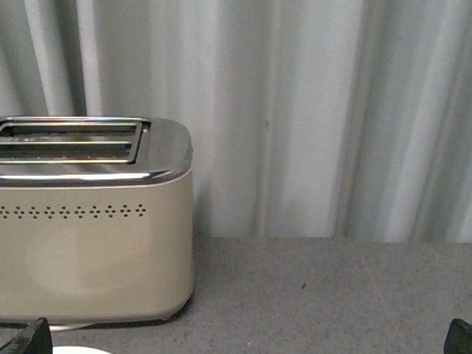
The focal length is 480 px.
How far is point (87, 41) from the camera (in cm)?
55.7
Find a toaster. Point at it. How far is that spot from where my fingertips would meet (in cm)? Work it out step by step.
Where the fingertips would meet: pixel (237, 331), depth ~ 10.0 cm
Toaster: pixel (63, 214), depth ~ 42.5 cm
Forward = object depth - fingertip depth = 42.5 - 10.0 = 32.5 cm
Right of the fingertips ~ -12.9 cm
Down from the fingertips ~ -3.1 cm
Distance = sqrt(forward**2 + right**2 + down**2) = sqrt(32.5**2 + (-12.9)**2 + (-3.1)**2) = 35.1 cm
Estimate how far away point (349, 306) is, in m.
0.546
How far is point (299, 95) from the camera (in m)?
0.600
